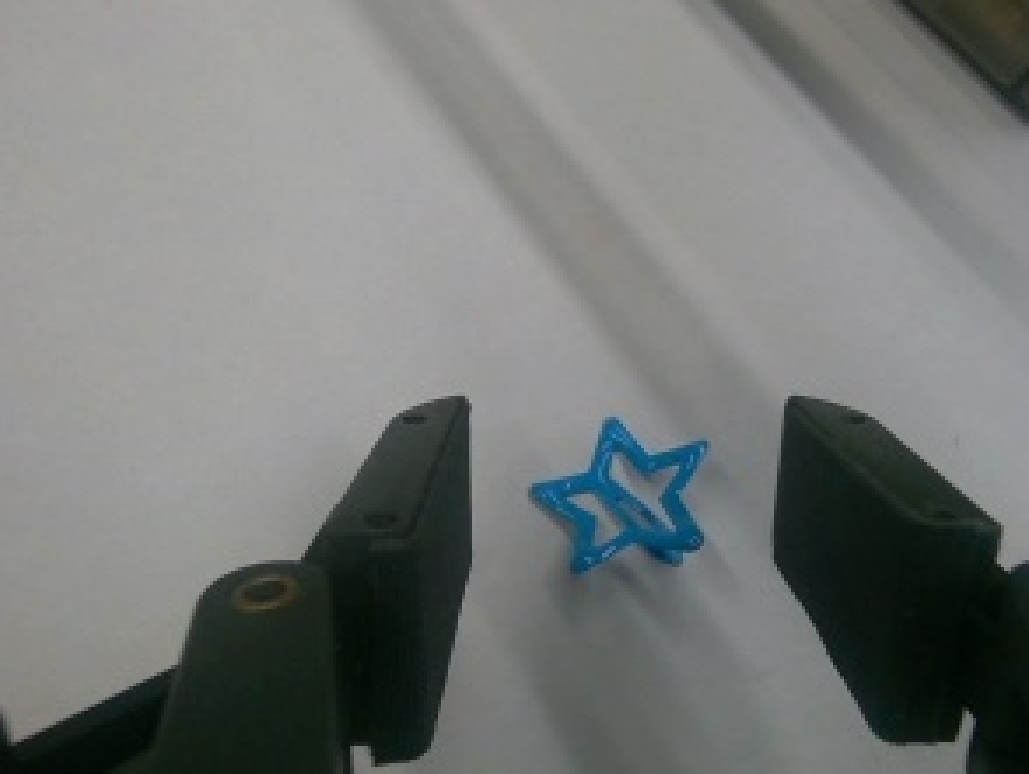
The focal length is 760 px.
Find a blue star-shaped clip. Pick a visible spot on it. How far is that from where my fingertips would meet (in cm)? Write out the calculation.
Where the fingertips would meet: pixel (605, 450), depth ≈ 11.2 cm
Blue star-shaped clip: pixel (673, 537), depth ≈ 12.8 cm
Ahead = object depth − fingertip depth = 12.8 − 11.2 = 1.6 cm
Right of the fingertips ≈ 1.3 cm
Down from the fingertips ≈ 1.6 cm
Straight-line distance = √(ahead² + right² + down²) = √(1.6² + 1.3² + 1.6²) = 2.6 cm
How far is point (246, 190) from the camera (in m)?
0.15
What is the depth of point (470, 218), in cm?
15.3
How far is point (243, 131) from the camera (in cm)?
15.9
